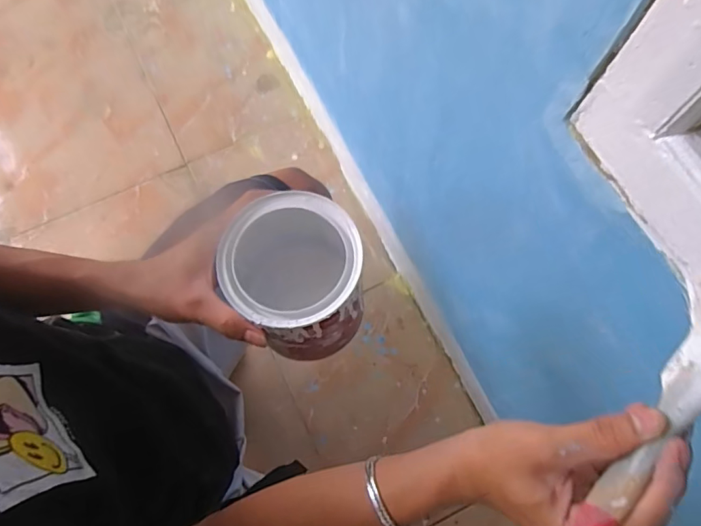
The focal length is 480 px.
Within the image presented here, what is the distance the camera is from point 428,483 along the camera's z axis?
32.5 centimetres

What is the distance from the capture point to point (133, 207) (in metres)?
0.975

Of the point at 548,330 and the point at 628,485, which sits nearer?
the point at 628,485

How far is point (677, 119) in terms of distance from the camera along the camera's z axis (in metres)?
0.281

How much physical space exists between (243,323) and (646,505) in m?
0.268

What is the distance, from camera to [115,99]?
3.501ft

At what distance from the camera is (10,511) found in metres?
0.234

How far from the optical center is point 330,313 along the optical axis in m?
0.333

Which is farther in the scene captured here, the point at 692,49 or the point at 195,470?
the point at 195,470

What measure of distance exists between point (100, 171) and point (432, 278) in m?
0.725

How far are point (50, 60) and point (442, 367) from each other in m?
1.087

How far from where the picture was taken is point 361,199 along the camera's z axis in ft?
3.287

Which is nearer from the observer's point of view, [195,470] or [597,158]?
[597,158]

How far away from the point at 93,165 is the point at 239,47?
419 mm

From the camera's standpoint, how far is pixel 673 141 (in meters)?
0.291

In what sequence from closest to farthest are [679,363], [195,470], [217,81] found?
[679,363] → [195,470] → [217,81]

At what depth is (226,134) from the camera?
1037mm

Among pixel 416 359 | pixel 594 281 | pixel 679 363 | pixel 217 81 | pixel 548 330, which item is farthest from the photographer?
pixel 217 81

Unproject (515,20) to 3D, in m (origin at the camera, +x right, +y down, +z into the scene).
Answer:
(0.120, -0.175, 0.369)

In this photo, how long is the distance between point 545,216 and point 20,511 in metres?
0.429

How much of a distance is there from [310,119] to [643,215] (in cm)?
81.8

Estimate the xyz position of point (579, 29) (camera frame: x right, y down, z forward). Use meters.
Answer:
(0.139, -0.141, 0.310)

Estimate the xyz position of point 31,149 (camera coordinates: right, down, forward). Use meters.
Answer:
(-0.681, -0.241, 1.025)
